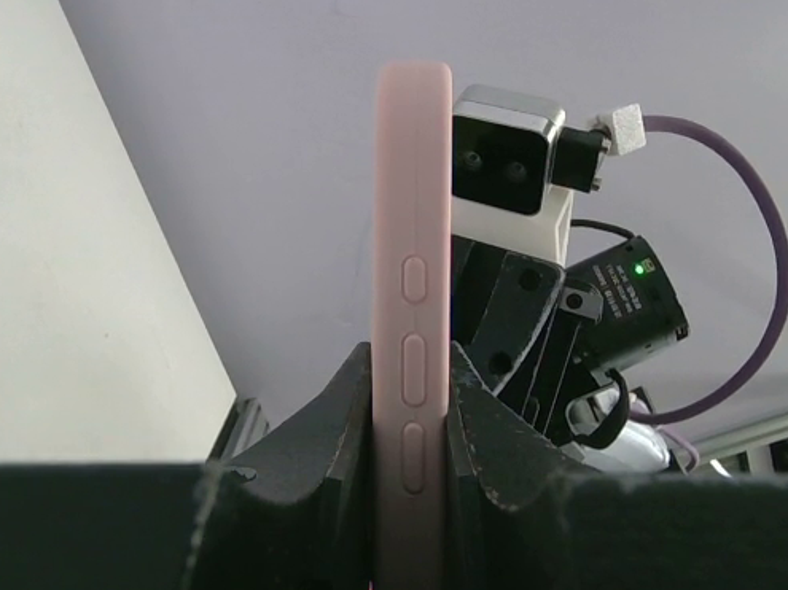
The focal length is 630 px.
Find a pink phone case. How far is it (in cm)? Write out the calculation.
Pixel: (414, 91)
Edge pixels: (372, 356), (447, 357)
Size in pixels = √((447 − 372)² + (357 − 356)²) = 75 px
True size ≈ 1.2 cm
Depth = focal length × true size ÷ size in pixels = 630 × 1.2 ÷ 75 = 10.1 cm
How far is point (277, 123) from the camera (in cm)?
78.3
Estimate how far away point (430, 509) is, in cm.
10.1
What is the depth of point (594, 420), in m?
0.34
